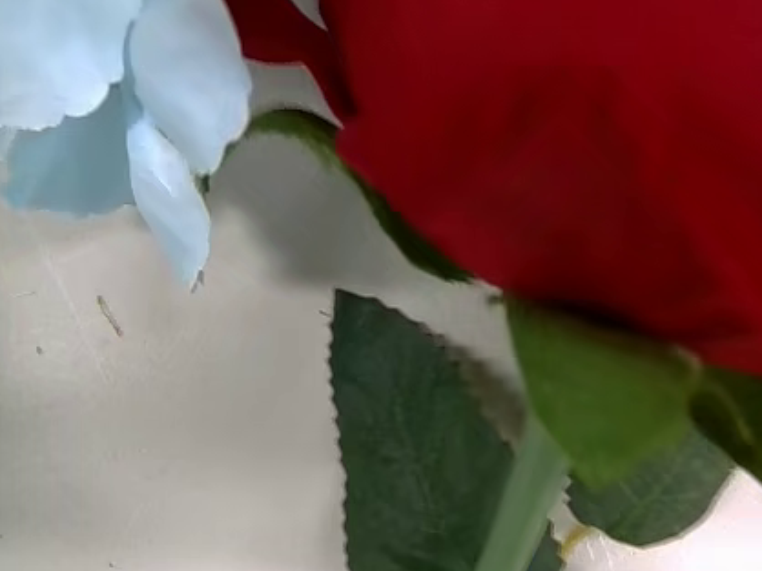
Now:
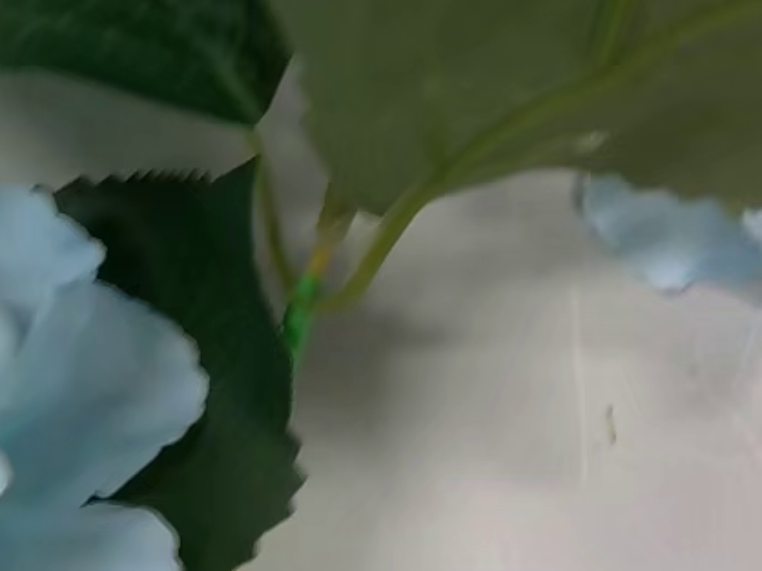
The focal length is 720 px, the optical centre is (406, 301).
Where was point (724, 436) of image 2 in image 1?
[231, 307]
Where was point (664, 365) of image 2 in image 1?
[129, 236]
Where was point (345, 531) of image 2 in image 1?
out of view
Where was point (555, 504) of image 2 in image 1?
[83, 416]
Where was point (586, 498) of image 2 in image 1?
[112, 405]
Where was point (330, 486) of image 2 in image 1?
out of view
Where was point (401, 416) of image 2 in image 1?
out of view
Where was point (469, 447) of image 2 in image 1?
out of view
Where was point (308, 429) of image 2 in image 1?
out of view
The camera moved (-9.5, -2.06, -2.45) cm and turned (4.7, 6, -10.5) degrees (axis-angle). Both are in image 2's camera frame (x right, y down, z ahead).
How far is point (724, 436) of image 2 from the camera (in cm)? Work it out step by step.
Same point in image 1: (231, 307)
Lens distortion: small
Corrected for the turn = (231, 307) rotated by (-4.7, -6, 10.5) degrees = (145, 327)
Disparity in x = 145 - 724 = -579 px
Pixels from centre = 145 - 406 = -261 px
Depth = (focal length * move right - pixels from centre * move ahead) / disparity = (720 * (-9.5) - (-261) * (-2.45)) / (-579) = (-6840 - 639.45) / (-579) = -7479.45 / (-579) = 12.9 cm
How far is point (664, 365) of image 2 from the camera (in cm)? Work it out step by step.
Same point in image 1: (129, 236)
Lens distortion: small
Corrected for the turn = (129, 236) rotated by (-4.7, -6, 10.5) degrees = (53, 235)
Disparity in x = 53 - 664 = -611 px
Pixels from centre = 53 - 406 = -353 px
Depth = (focal length * move right - pixels from centre * move ahead) / disparity = (720 * (-9.5) - (-353) * (-2.45)) / (-611) = (-6840 - 864.85) / (-611) = -7704.85 / (-611) = 12.6 cm
